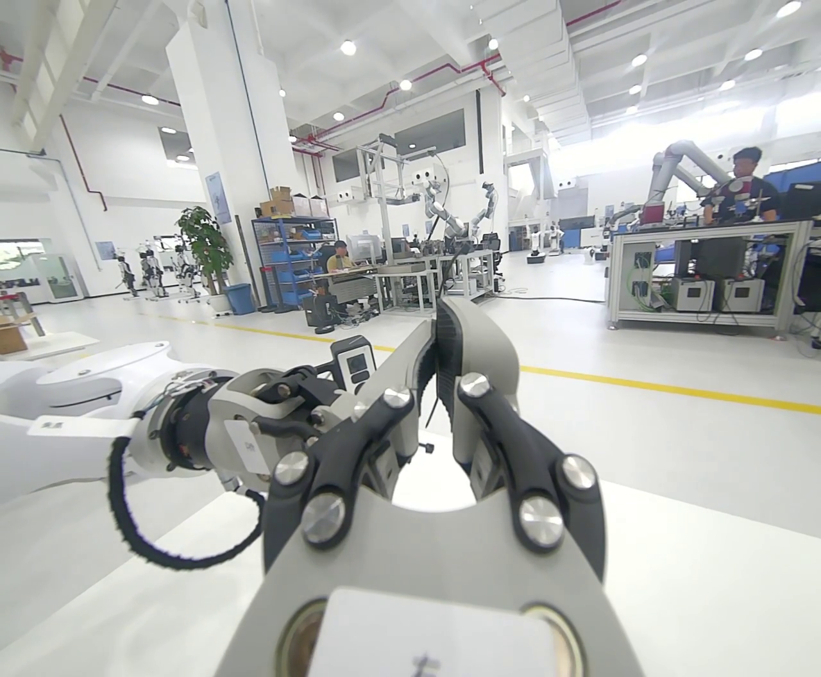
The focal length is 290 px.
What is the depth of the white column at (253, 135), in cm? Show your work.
Physical size ~ 129.2 cm
Edges: (193, 152), (287, 127)
Size in pixels = sqrt((287 - 193)**2 + (152 - 127)**2) = 97 px
Distance = focal length * physical size / size in pixels = 290 * 129.2 / 97 = 386.3 cm
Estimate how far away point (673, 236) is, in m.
2.546
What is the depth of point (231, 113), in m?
3.767
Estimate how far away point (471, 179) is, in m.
6.307
